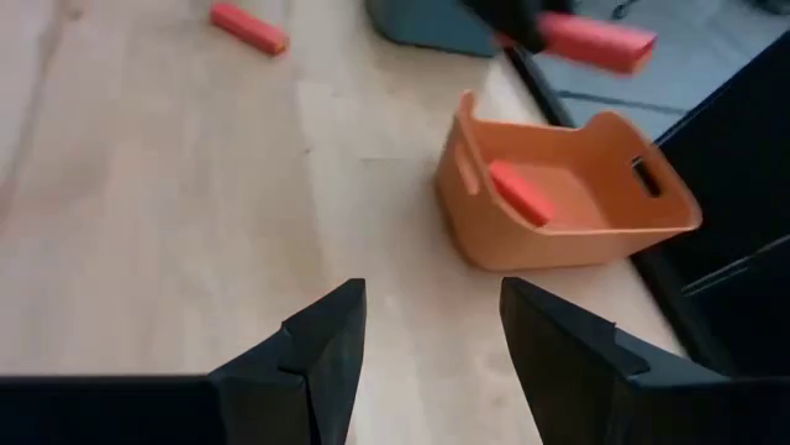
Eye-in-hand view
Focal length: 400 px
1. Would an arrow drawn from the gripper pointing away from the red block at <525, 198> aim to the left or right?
left
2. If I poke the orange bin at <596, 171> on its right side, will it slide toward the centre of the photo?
yes
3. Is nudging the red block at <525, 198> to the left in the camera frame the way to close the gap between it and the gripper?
yes
